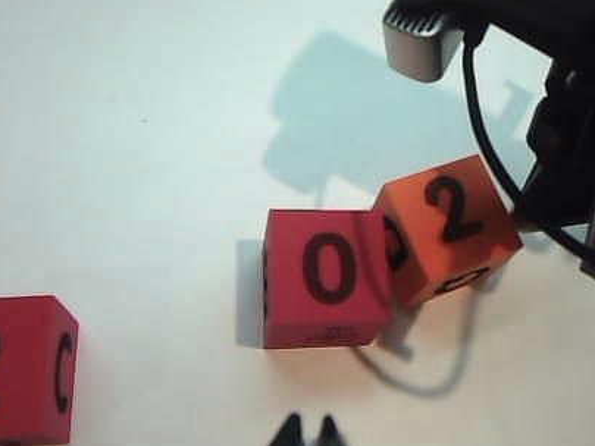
does the surface at [47, 427] sit further than 60 cm away from the lens
True or false? -> False.
does the surface at [379, 74] sit further than 20 cm away from the lens
True or false? -> True.
does the surface at [66, 9] sit further than 29 cm away from the lens
True or false? -> True.
does the surface at [131, 247] sit further than 20 cm away from the lens
True or false? -> True.
